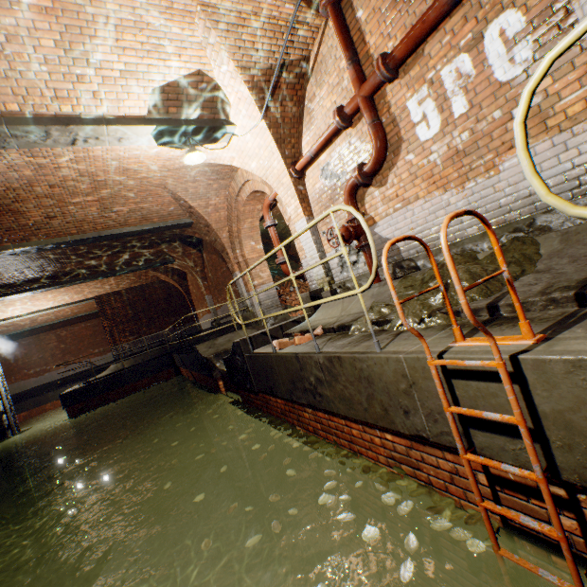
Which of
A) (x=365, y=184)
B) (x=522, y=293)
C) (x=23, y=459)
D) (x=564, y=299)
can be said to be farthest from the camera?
(x=23, y=459)

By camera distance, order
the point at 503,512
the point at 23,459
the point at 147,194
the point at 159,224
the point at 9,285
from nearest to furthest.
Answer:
the point at 503,512
the point at 147,194
the point at 159,224
the point at 9,285
the point at 23,459

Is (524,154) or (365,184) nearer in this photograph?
(524,154)

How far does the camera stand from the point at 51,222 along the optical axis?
7909 millimetres

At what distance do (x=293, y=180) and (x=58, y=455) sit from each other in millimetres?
25701

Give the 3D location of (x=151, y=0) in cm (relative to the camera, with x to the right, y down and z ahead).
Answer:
(-177, -365, 375)

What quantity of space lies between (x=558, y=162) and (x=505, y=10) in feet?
5.28

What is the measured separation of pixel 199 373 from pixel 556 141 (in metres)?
11.0

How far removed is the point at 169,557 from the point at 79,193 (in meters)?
10.2

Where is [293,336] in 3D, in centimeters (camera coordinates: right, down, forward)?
(-1, 80, 566)

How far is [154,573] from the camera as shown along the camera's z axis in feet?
27.5

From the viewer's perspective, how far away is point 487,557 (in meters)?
2.25

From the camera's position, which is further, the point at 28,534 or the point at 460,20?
the point at 28,534

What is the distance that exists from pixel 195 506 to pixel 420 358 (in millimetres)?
11579

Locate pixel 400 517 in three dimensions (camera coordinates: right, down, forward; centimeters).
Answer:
(107, 221, 302)

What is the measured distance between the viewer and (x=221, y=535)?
8.37 metres

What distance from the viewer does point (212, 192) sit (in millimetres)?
9407

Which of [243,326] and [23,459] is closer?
[243,326]

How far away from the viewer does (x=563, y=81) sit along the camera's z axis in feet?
9.15

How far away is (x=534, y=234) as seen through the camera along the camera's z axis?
10.6 feet

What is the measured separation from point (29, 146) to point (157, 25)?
2.76 meters

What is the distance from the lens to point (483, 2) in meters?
3.12

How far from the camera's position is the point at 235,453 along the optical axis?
9446 millimetres
